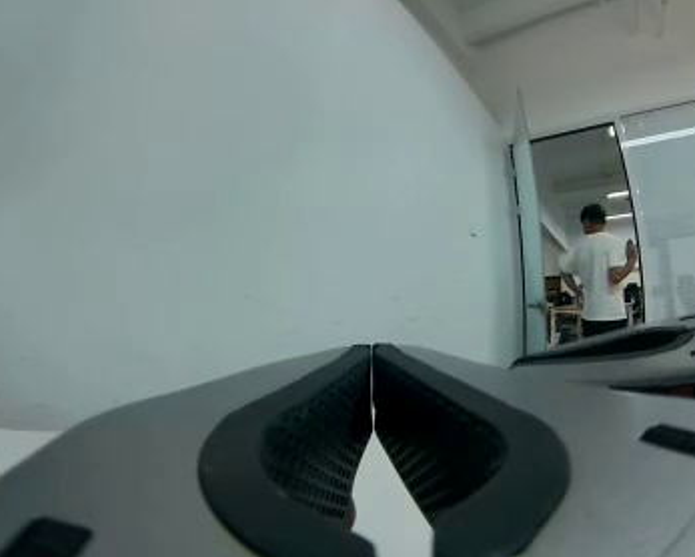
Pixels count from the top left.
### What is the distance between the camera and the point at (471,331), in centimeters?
approx. 149.8cm

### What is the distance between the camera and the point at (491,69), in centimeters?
approx. 222.5cm

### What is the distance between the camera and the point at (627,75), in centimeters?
approx. 142.2cm

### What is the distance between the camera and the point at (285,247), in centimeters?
approx. 71.5cm

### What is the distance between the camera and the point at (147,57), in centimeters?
approx. 44.0cm

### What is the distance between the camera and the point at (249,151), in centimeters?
approx. 63.1cm

